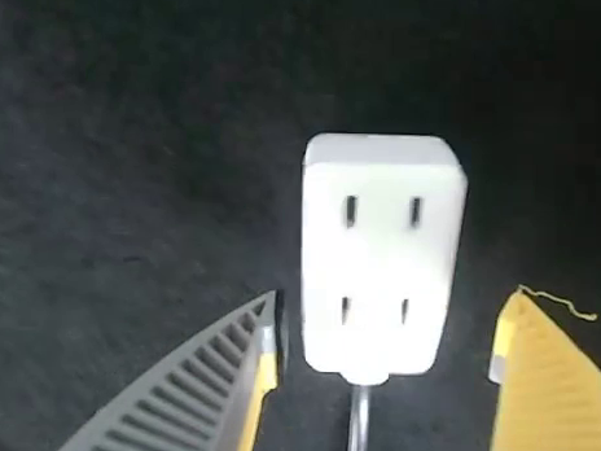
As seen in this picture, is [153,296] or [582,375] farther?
[153,296]

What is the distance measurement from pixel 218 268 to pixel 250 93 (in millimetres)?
48

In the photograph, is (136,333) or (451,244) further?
(136,333)

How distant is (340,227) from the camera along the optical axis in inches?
4.37

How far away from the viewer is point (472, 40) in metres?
0.13

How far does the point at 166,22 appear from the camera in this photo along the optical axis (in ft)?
0.45

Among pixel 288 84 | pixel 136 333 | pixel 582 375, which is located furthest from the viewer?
pixel 136 333

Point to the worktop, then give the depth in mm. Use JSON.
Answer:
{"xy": [106, 71], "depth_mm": 144}

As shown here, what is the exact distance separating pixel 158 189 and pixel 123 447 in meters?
0.08

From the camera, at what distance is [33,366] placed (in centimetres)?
17.9

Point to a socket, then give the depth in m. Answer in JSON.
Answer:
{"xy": [380, 253], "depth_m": 0.112}

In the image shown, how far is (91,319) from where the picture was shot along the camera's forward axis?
17.0 centimetres

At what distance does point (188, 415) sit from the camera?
0.10 meters

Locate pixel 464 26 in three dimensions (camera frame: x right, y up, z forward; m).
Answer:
(0.036, 0.044, 0.128)

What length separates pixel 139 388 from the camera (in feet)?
0.33

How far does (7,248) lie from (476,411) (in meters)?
0.14

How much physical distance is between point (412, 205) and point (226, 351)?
4.5 cm

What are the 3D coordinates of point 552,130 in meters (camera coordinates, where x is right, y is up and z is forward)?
(0.058, 0.022, 0.132)

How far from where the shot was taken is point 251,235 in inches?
6.01
